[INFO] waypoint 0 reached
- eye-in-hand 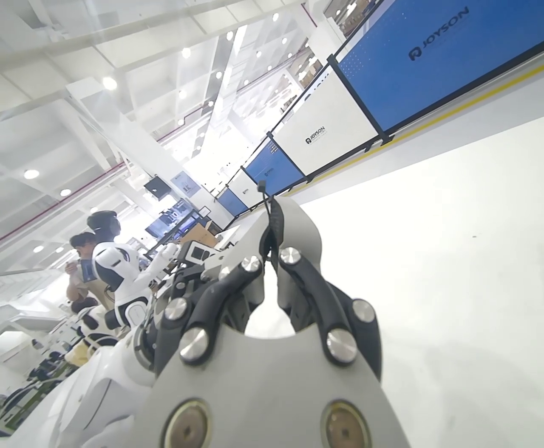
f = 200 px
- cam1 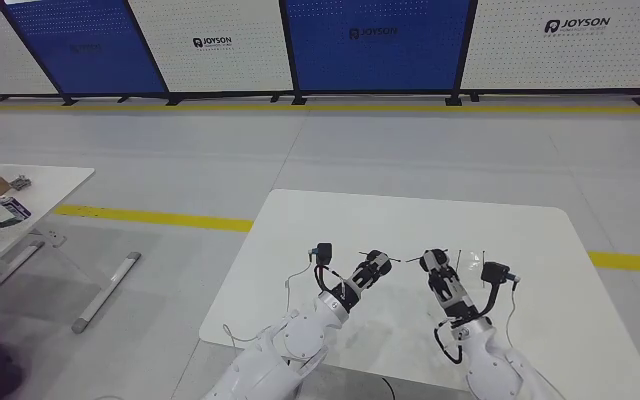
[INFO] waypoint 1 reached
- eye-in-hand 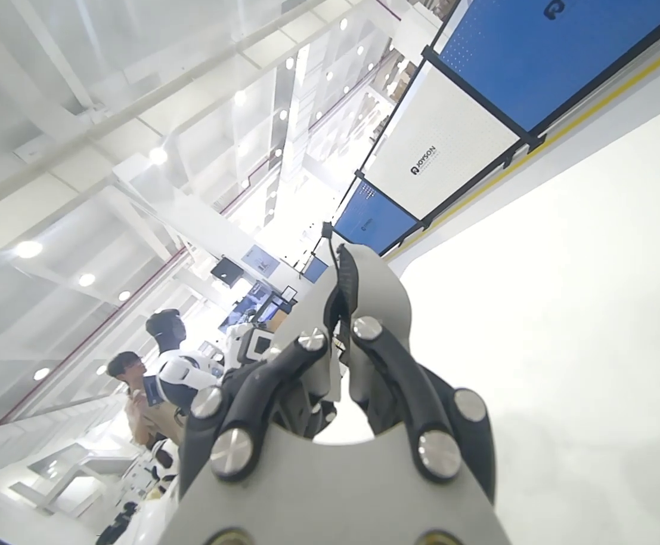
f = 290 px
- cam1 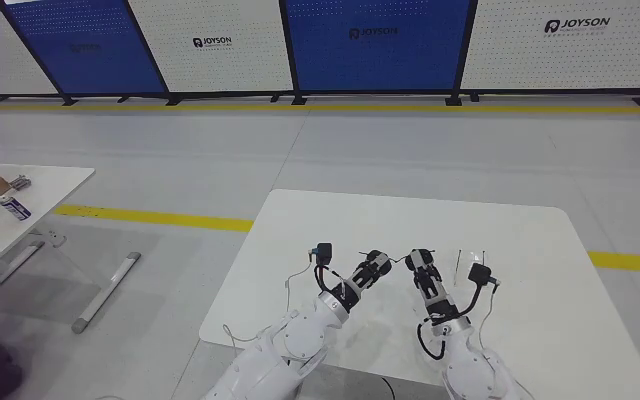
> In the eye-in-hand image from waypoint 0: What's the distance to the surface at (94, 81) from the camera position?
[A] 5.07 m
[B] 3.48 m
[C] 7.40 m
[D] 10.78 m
B
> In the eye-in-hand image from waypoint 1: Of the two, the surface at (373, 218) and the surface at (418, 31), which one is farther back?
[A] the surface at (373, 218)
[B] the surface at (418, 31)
B
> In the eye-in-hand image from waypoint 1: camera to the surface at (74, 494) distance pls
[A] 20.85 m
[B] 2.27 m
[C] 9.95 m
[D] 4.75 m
D
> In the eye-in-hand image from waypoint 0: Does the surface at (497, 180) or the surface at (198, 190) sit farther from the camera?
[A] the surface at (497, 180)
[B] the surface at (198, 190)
B
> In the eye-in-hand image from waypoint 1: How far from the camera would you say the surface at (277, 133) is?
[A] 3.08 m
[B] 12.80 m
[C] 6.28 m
C
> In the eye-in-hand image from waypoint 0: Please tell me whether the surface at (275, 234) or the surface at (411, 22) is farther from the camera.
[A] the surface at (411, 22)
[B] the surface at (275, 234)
A
